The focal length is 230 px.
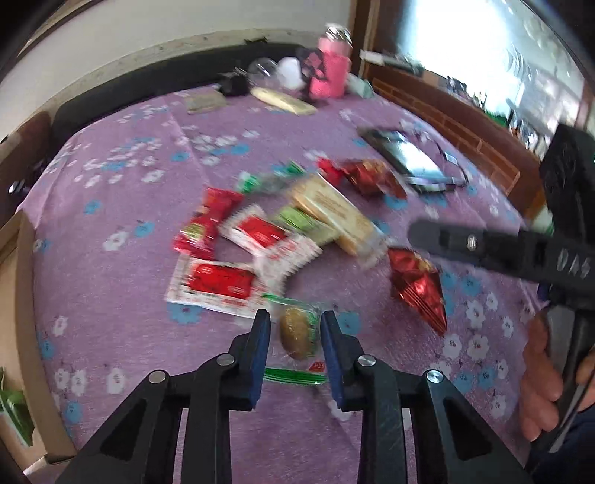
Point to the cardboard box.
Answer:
(22, 261)

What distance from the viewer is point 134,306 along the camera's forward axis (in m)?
0.13

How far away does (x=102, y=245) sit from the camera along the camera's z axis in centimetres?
15.5

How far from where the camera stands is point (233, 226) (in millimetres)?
164

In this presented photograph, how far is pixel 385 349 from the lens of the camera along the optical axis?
0.13m

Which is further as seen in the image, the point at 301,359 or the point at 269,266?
the point at 269,266

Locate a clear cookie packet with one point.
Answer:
(297, 332)

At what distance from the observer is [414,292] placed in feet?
0.40

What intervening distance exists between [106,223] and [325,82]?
47.1 centimetres

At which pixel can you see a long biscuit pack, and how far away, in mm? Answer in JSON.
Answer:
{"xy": [335, 215], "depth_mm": 169}

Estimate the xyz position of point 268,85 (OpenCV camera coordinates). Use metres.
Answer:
(-0.057, -0.386, 0.405)

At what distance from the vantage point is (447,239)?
0.328 feet

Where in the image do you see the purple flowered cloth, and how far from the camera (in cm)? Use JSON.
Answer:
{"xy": [112, 291], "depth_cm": 13.3}

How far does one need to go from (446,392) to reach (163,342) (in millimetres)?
148

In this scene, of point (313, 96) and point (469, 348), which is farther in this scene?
point (313, 96)

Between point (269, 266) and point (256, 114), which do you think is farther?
point (256, 114)

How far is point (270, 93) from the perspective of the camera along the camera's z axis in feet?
1.14

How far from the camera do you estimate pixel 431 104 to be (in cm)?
71.4

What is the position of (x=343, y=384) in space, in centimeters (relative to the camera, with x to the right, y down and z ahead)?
(1.7, 4.4, 7.0)

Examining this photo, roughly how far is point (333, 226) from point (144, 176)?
0.22m

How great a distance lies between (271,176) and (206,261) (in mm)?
100
